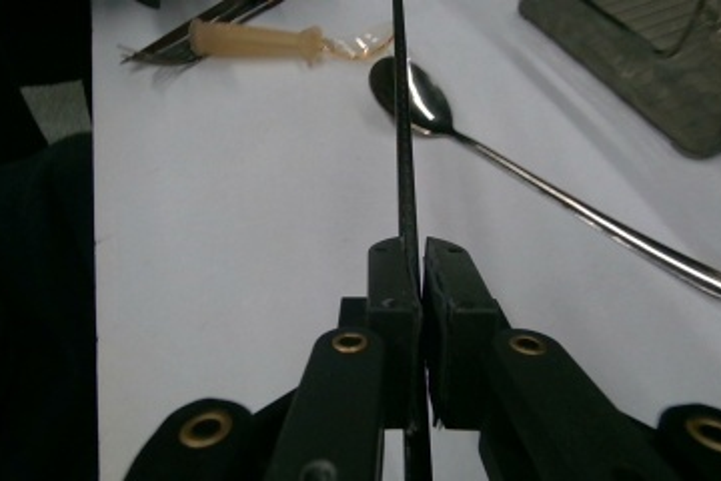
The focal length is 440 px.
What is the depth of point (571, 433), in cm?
5.2
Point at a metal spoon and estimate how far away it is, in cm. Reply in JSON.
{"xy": [431, 107], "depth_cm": 21.3}
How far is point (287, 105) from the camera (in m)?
0.240
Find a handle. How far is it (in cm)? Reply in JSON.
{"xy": [221, 39], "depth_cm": 25.7}
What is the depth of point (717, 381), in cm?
14.1
